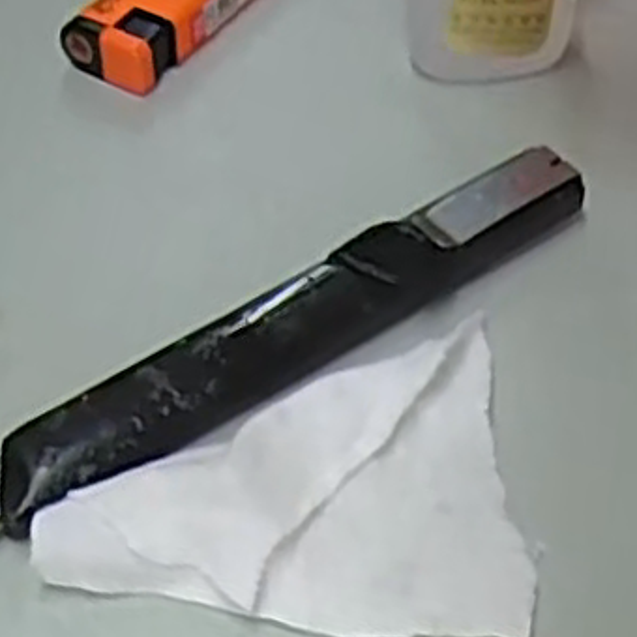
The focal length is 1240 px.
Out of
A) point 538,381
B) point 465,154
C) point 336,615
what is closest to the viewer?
point 336,615

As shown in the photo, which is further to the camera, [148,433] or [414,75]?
[414,75]

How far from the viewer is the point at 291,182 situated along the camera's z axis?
251 millimetres

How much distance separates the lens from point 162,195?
24.7 centimetres

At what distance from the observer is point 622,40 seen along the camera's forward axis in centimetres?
27.2

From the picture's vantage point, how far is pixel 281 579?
186 millimetres

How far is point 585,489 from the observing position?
7.86 inches

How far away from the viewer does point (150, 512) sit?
0.186 metres

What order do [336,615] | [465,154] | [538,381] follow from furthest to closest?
[465,154] → [538,381] → [336,615]

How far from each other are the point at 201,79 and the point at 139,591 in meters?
0.124

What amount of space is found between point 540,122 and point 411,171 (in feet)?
0.105

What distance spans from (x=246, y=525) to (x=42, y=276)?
0.073 m

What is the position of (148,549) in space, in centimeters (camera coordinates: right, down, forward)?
(-2.5, 3.4, 18.4)

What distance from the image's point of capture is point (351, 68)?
10.71 inches

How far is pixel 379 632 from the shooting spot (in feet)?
0.599

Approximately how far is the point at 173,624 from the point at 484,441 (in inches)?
2.29

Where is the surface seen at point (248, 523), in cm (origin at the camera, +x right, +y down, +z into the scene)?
(-1.1, 3.1, 18.5)

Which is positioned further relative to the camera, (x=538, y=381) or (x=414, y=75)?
(x=414, y=75)

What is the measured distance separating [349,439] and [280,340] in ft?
0.070

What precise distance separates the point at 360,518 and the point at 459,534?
1.6 centimetres

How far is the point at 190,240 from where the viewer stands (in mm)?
238

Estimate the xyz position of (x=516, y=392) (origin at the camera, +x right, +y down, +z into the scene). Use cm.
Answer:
(3.4, 1.3, 21.3)

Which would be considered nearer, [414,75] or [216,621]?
[216,621]
